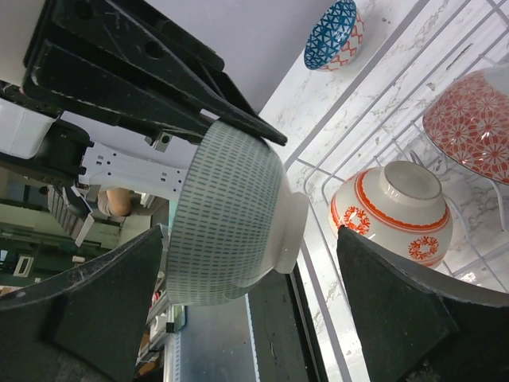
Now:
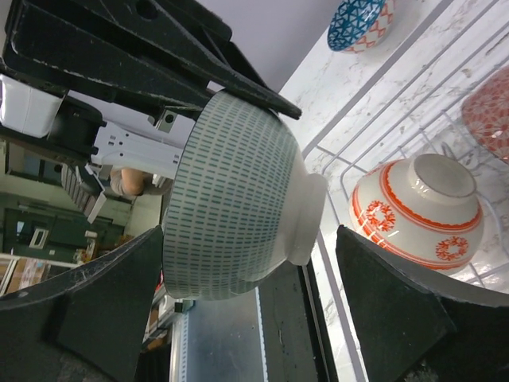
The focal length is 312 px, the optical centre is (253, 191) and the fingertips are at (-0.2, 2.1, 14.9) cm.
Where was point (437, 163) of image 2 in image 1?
[405, 169]
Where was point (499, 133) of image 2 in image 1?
[455, 139]
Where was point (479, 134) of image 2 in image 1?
[438, 140]
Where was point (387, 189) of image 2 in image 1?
[362, 195]
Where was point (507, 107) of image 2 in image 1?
[459, 115]
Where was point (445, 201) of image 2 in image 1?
[415, 204]
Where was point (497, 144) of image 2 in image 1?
[453, 149]
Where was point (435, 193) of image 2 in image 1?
[405, 197]
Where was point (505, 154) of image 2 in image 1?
[462, 158]
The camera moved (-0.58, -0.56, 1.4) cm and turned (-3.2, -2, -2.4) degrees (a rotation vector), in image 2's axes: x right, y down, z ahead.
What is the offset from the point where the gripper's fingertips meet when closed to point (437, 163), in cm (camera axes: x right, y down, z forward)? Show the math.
Match in image 1: (405, 169)
Lens distortion: small
With the camera's turn undone = (405, 169) rotated by (3.2, 2, 2.4) degrees = (421, 158)
Parallax in x = 421 - 437 = -16 px
Pixels from centre = 421 - 253 = 168 px
Depth = (focal length × move right - pixels from centre × move ahead) / parallax = (312 × (-0.58) - 168 × 1.4) / (-16) = (-180.96 - 235.2) / (-16) = -416.16 / (-16) = 26.0 cm
Right of the camera ≈ 15.5 cm
Down from the camera ≈ -2.4 cm
Offset = (right, down, depth) - fingertips = (15.5, -2.4, 26.0) - (-0.2, 2.1, 14.9) = (15.7, -4.5, 11.1) cm
Between the fingers? no
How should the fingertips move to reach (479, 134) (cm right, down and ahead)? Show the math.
Match in image 1: (438, 140)
Lens distortion: small
With the camera's turn undone = (438, 140) rotated by (3.2, 2, 2.4) degrees = (457, 129)
Parallax in x = 457 - 479 = -22 px
Pixels from centre = 457 - 253 = 204 px
Depth = (focal length × move right - pixels from centre × move ahead) / parallax = (312 × (-0.58) - 204 × 1.4) / (-22) = (-180.96 - 285.6) / (-22) = -466.56 / (-22) = 21.2 cm
Right of the camera ≈ 15.6 cm
Down from the camera ≈ -4.0 cm
Offset = (right, down, depth) - fingertips = (15.6, -4.0, 21.2) - (-0.2, 2.1, 14.9) = (15.8, -6.1, 6.3) cm
Between the fingers? no
